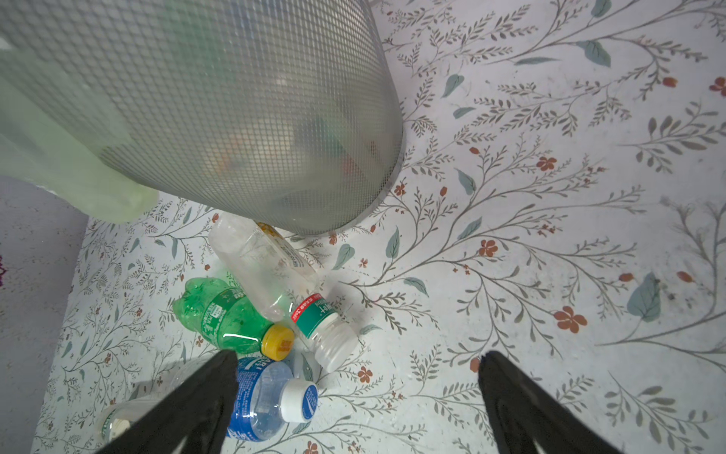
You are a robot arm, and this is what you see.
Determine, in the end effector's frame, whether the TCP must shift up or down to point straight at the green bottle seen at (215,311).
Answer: Down
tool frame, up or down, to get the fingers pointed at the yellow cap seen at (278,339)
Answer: Down
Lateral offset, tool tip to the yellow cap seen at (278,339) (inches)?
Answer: 3.2 inches to the left
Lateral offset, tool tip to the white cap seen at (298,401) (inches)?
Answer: 2.1 inches to the left
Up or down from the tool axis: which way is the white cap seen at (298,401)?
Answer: Down
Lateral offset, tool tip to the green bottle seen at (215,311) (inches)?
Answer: 6.0 inches to the left
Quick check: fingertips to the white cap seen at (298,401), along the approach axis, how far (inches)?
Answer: Approximately 2.8 inches
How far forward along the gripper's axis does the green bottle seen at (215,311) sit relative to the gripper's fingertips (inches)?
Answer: Approximately 5.6 inches
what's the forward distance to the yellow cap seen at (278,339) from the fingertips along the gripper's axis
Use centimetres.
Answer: Approximately 11.6 centimetres
